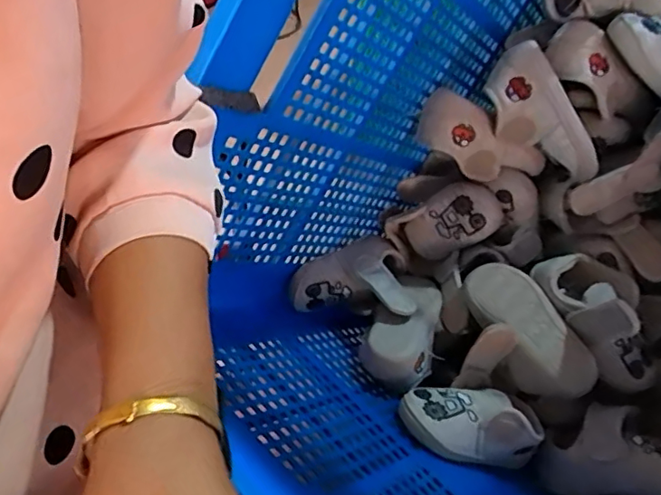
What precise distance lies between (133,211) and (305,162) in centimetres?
29.5

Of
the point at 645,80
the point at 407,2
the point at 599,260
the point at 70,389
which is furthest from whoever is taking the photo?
the point at 599,260

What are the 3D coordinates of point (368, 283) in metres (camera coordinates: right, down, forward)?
(0.040, 0.039, 0.614)

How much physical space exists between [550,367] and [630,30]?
12.63 inches

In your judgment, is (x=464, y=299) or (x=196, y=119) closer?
(x=196, y=119)

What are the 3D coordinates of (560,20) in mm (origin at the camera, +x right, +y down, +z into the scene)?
(234, -233, 591)

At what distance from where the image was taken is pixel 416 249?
2.196 ft

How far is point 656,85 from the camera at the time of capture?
0.55 meters

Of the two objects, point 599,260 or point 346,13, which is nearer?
point 346,13

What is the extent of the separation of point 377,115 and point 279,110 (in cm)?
13.2

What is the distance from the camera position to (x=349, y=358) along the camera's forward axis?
0.63 meters

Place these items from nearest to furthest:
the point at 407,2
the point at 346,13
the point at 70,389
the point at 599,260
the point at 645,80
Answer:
the point at 70,389 → the point at 346,13 → the point at 407,2 → the point at 645,80 → the point at 599,260

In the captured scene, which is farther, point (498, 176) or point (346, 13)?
point (498, 176)

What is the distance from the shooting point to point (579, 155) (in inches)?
22.10

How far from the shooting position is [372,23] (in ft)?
1.56

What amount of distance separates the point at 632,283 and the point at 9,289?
22.50 inches

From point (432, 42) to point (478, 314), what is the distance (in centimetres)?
27.7

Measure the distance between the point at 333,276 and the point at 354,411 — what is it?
15.8cm

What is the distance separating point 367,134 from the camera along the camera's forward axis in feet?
1.88

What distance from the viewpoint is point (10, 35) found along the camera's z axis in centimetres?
14.8

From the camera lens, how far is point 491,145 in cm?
57.6

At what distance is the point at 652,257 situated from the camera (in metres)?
0.59

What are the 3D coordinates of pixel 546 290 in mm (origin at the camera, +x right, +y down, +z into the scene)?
(215, 43, 579)
